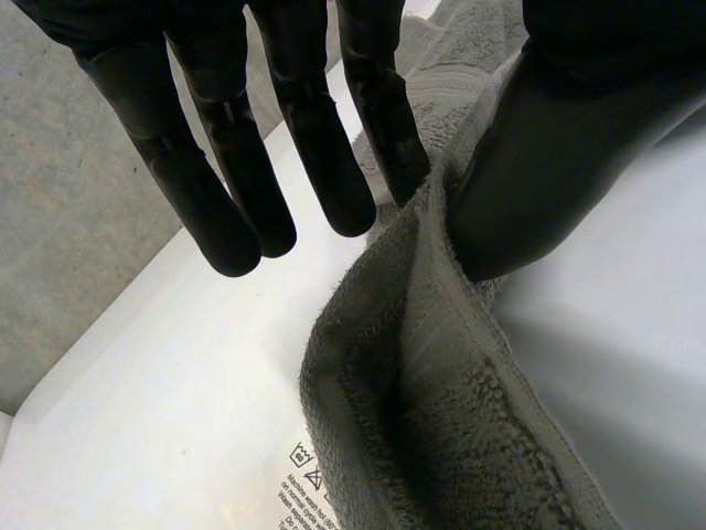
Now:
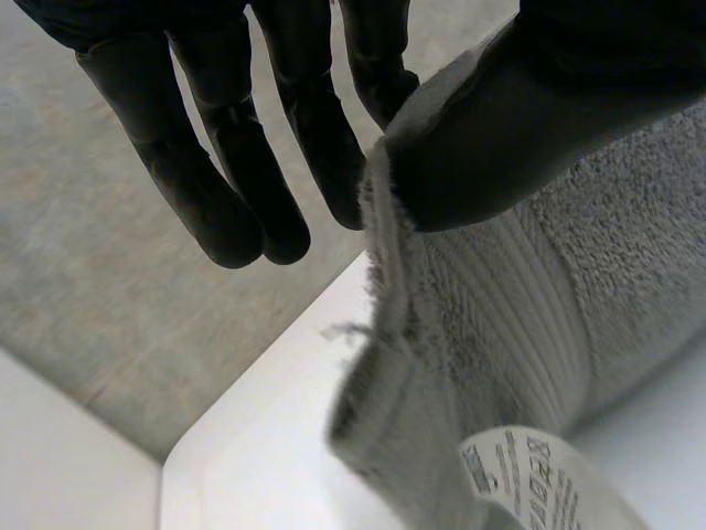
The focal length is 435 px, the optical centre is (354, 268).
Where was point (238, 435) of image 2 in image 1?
[85, 376]
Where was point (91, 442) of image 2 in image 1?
out of view
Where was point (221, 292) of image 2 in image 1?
[65, 217]
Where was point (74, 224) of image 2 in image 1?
out of view
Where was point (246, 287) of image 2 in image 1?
[98, 211]
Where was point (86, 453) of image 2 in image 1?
out of view
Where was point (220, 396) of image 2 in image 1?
[81, 336]
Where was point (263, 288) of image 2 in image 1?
[120, 212]
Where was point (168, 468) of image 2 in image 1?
[16, 419]
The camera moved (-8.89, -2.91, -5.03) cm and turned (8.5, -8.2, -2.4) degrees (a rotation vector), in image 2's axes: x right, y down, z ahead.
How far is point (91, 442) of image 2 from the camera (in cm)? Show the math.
Same point in image 1: out of view, so can't triangulate
Depth by eye ≈ 56.7 cm
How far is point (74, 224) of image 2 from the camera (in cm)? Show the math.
Same point in image 1: out of view, so can't triangulate
Depth by eye ≈ 59.1 cm
